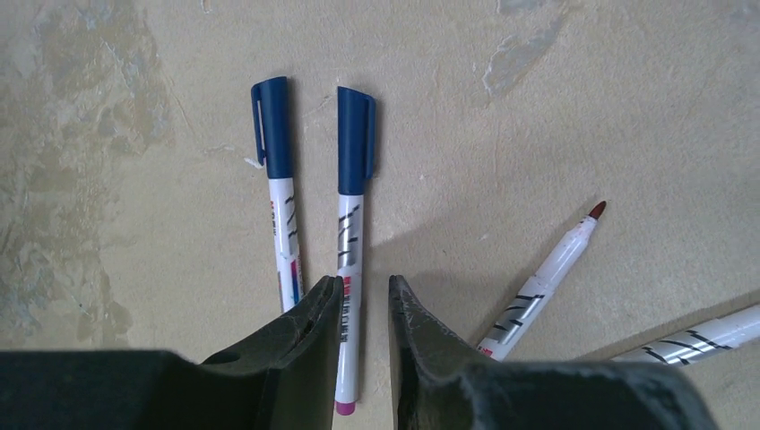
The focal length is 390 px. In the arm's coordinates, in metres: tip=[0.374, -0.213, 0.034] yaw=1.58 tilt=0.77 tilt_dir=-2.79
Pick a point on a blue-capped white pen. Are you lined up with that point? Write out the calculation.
Blue-capped white pen: pixel (352, 225)
Where the gripper would land, going straight down: (380, 270)
Offset right in the image ≈ -0.010 m
Offset up in the image ≈ 0.020 m
Image right, in the arm's axes = (cos(yaw), sin(yaw)) = (cos(1.58), sin(1.58)) = (-0.009, 1.000)
Image up, in the arm's axes = (-sin(yaw), cos(yaw)) = (-1.000, -0.009)
Move = offset right * image right + offset up * image up = -0.010 * (-0.009, 1.000) + 0.020 * (-1.000, -0.009) = (-0.020, -0.010) m
Goal = tip + move = (0.374, -0.213) + (-0.020, -0.010) = (0.354, -0.223) m
Distance to move = sqrt((-0.020)^2 + (-0.010)^2) = 0.022 m
Lined up (within 0.02 m)? 0.022 >= 0.02, so no
